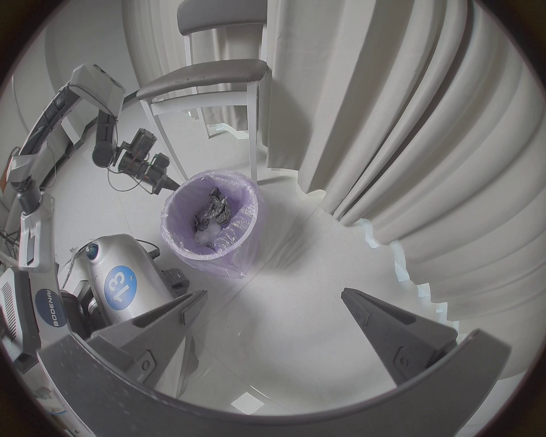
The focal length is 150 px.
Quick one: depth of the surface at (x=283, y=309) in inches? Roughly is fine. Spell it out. seventeen inches
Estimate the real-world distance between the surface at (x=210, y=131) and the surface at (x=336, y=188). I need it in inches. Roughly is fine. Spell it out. thirty-three inches
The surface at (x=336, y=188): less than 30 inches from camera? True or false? true
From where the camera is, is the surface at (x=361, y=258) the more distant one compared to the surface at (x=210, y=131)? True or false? false
